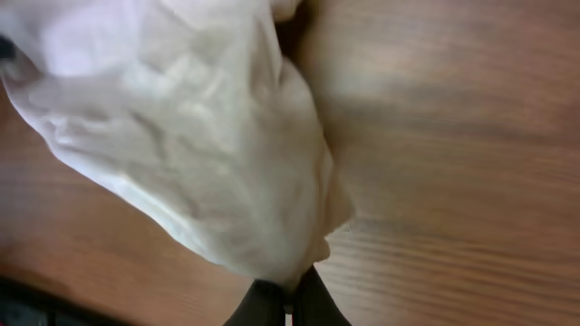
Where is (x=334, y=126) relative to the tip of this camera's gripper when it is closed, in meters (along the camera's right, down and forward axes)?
(0.036, -0.062, 0.127)

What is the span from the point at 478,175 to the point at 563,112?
60 mm

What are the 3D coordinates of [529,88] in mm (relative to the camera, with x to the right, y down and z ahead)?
(153, -47, 184)

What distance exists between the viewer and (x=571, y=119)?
183mm

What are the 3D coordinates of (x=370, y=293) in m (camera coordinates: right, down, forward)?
(0.070, 0.112, 0.248)

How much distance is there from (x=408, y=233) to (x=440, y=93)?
106mm

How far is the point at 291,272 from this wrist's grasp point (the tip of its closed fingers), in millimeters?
19

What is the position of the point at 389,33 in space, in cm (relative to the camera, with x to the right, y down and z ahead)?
(6.9, -8.6, 19.7)

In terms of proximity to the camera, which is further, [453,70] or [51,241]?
[51,241]

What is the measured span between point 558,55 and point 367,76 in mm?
112

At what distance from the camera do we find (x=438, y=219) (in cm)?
21.8

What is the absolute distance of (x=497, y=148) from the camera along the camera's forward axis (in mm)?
197

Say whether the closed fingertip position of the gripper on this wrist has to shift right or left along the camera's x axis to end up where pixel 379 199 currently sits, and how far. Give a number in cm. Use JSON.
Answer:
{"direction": "right", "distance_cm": 7.1}

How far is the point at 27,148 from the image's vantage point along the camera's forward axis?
1.019ft

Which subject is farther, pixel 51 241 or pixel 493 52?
pixel 51 241

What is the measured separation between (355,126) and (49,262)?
387 millimetres

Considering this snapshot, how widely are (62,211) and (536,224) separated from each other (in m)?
0.44

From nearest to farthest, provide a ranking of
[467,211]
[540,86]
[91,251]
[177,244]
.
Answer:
[540,86] < [467,211] < [177,244] < [91,251]

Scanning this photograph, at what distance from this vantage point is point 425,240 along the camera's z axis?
225mm

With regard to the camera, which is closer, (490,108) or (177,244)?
(490,108)

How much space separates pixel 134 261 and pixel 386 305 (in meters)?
0.25

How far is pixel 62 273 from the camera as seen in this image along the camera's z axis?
0.34 metres

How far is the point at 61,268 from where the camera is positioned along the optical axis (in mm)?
344

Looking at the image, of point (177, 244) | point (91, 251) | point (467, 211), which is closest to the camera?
point (467, 211)

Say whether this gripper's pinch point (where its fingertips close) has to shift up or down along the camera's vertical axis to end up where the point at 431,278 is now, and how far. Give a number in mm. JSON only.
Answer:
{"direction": "down", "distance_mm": 57}

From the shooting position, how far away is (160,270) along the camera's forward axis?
11.91 inches

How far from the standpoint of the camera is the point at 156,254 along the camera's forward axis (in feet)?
0.98
